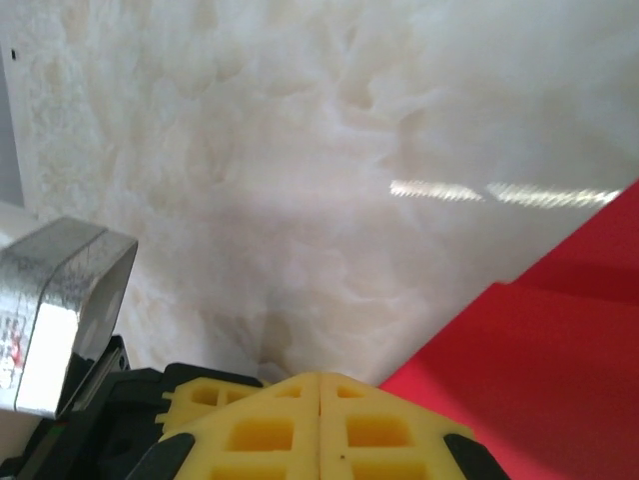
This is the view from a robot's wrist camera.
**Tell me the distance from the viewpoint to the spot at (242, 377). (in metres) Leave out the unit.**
0.158

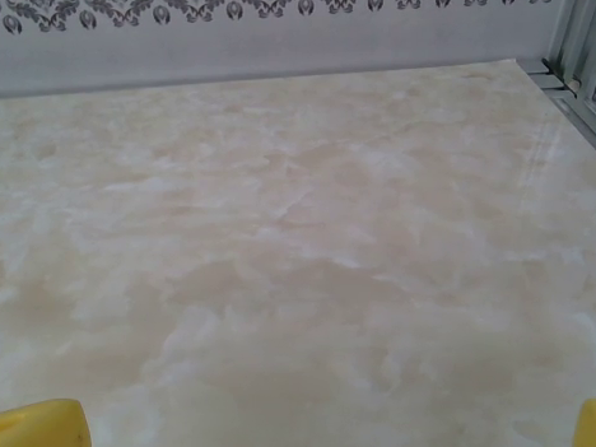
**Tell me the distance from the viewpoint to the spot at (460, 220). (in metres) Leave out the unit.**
0.278

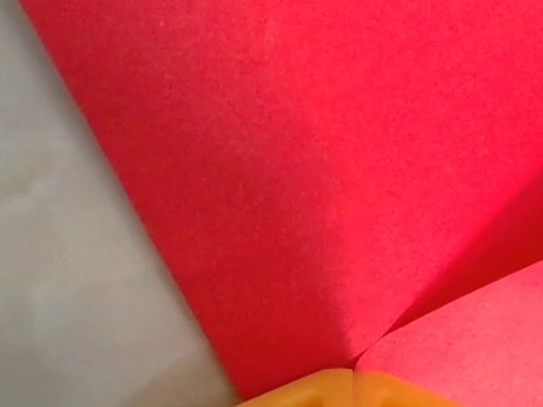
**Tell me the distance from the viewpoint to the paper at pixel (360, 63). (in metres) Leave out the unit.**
0.080

